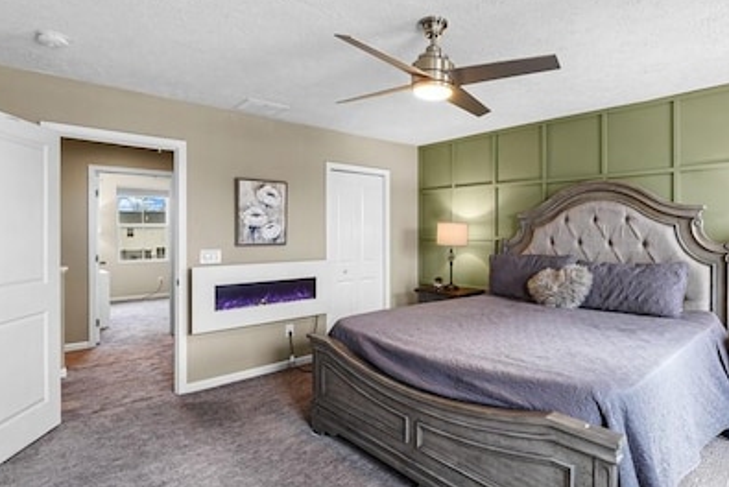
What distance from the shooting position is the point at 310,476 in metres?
2.59

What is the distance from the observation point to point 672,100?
3197 millimetres

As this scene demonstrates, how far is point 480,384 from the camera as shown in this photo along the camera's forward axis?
1.94m

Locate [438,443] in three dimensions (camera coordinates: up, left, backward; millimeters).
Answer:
(-949, -370, -2125)

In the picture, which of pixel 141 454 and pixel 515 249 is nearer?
pixel 141 454

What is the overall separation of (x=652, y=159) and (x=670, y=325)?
61.2 inches

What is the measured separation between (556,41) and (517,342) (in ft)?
5.60

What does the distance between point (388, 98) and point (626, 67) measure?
180cm

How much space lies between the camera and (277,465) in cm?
275

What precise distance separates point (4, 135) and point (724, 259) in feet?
15.5

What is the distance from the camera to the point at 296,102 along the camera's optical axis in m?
4.03

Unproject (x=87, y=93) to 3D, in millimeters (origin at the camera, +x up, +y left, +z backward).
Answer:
(1096, 1941, -3844)

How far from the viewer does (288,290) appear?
476 cm

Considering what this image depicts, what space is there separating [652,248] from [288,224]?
3309 mm

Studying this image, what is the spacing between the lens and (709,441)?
7.53 feet

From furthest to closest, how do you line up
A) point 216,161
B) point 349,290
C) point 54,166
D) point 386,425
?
point 349,290 > point 216,161 > point 54,166 > point 386,425

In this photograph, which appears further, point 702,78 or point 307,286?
point 307,286

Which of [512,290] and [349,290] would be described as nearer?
[512,290]

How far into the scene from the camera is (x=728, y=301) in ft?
9.03

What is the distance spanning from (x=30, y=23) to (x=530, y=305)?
3.47 meters

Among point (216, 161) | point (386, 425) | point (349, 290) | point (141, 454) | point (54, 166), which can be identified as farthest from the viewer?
point (349, 290)

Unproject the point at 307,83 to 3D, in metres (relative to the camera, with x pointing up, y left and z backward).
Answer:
(1.17, 0.36, -3.52)

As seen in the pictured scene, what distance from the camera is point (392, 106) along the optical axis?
3943mm
